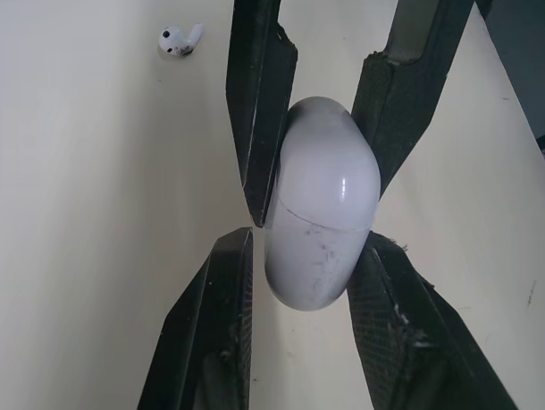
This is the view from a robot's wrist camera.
Which lies at a shorter distance from the camera: the spot at x=288, y=287 or the spot at x=293, y=360?
Answer:
It's the spot at x=288, y=287.
From the camera, how far is the white earbud case at x=322, y=200? A rough figure will do.
Answer:
Looks like 6 centimetres.
Give me the range from the camera to the spot at x=209, y=268. A rough figure will do.
Answer:
Maybe 7 centimetres.
the camera and the spot at x=187, y=301 less than 10 centimetres apart?
Answer:
Yes.
Tell me the distance from the viewpoint to the spot at x=421, y=122. A rough figure will do.
Answer:
8 centimetres, roughly.
